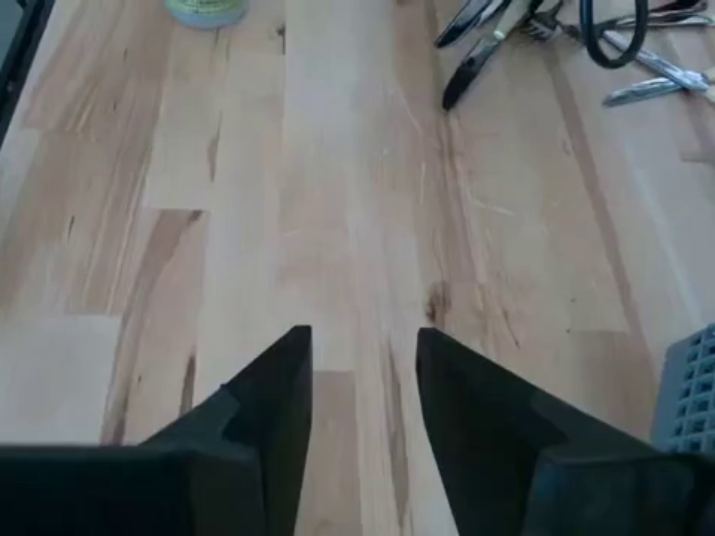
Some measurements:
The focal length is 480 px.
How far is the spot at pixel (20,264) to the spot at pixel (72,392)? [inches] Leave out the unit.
3.4
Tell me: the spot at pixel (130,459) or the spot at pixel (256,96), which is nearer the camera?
spot at pixel (130,459)
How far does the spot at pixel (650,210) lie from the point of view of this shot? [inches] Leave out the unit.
14.1
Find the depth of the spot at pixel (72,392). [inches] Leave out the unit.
9.5
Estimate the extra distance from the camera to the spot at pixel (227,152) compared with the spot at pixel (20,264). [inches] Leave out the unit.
2.3
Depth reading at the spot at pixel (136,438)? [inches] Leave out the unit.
9.3
